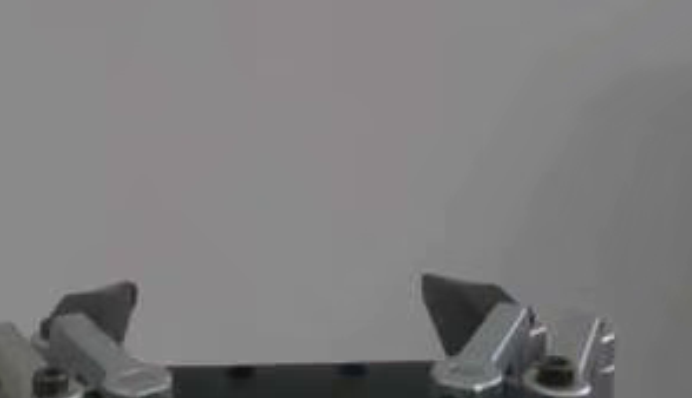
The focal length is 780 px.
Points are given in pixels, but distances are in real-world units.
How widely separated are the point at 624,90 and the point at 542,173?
0.090 m

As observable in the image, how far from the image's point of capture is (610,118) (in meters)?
0.591

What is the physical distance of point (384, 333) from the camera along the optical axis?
21.91 inches

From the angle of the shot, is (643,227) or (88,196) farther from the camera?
(643,227)

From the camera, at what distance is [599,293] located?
23.20 inches

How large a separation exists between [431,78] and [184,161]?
18.6 cm

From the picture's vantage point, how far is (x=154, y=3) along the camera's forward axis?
52.2 centimetres

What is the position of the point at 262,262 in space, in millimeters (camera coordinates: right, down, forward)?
(-59, 43, 539)

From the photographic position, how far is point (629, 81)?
23.41 inches

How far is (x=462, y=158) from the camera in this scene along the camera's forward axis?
1.864 ft

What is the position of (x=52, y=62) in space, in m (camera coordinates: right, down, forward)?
(-0.201, -0.093, 0.509)

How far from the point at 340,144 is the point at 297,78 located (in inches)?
2.17

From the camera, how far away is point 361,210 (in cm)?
55.3

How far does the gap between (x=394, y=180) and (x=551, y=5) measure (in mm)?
177

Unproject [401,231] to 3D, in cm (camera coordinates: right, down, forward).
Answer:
(3.7, 2.2, 55.9)

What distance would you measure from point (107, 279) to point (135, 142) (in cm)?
9.4

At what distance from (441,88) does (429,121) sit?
0.026 meters

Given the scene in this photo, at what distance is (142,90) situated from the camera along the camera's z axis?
521 millimetres

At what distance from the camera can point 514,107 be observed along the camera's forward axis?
57.6cm
